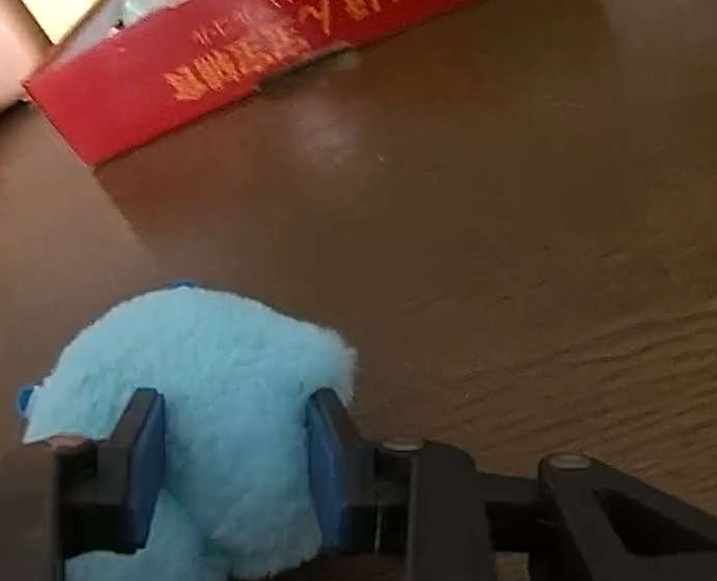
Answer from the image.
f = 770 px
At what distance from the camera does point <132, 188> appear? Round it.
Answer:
Maybe 41 centimeters.
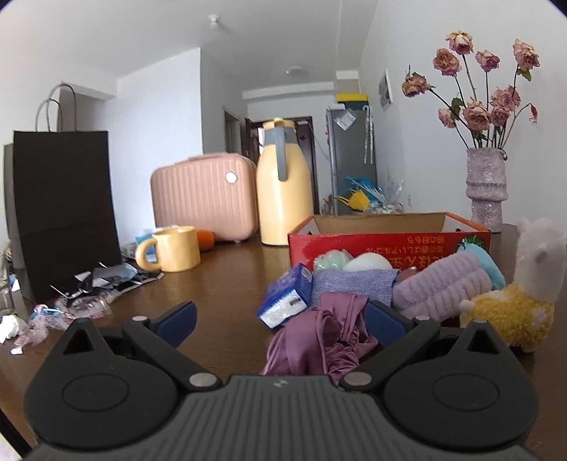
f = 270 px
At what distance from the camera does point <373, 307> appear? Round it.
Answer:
Maybe 12 centimeters.
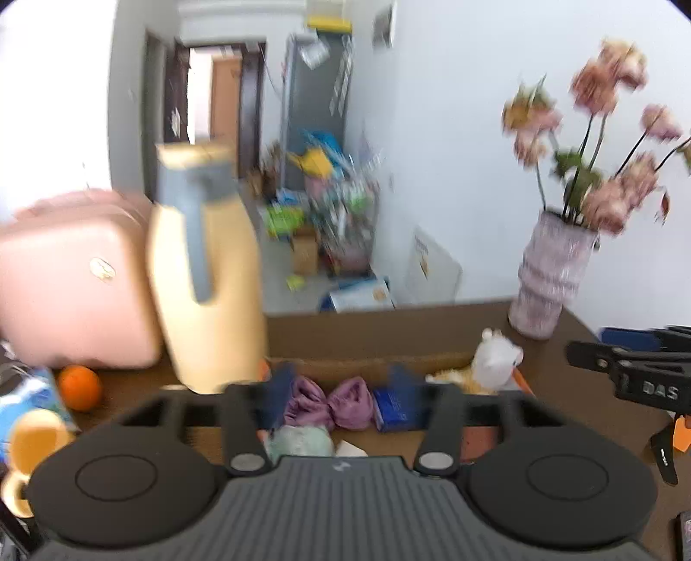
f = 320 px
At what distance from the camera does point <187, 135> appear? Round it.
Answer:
Maybe 359 centimeters.
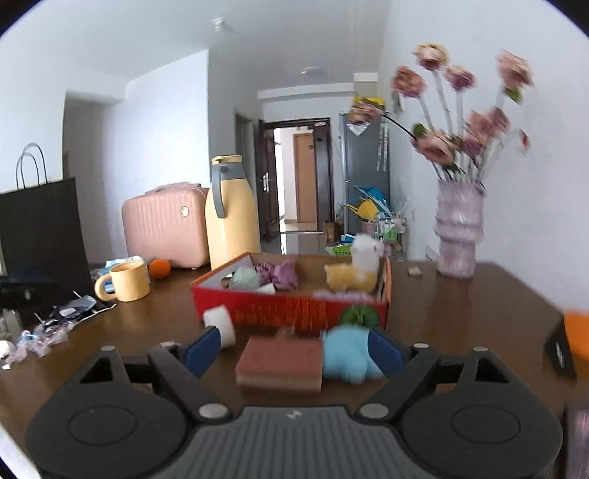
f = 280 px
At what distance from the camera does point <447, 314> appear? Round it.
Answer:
Maybe 44 centimeters.
